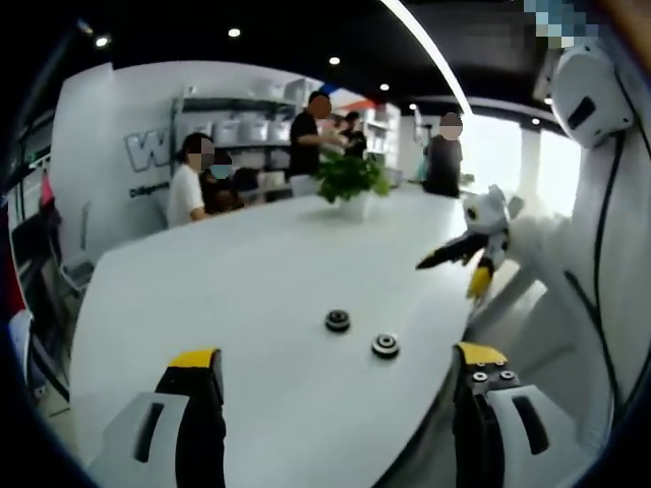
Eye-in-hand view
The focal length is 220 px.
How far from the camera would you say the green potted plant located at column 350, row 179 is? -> The depth is 86.8 centimeters.
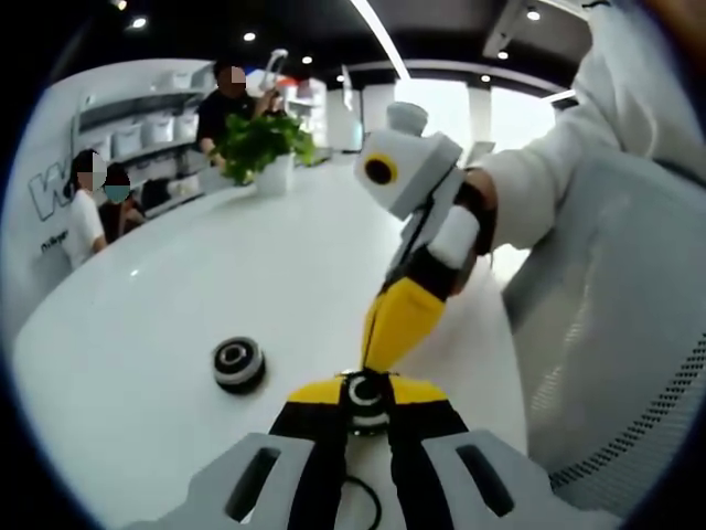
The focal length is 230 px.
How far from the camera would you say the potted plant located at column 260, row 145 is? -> The depth is 58.6 centimeters.
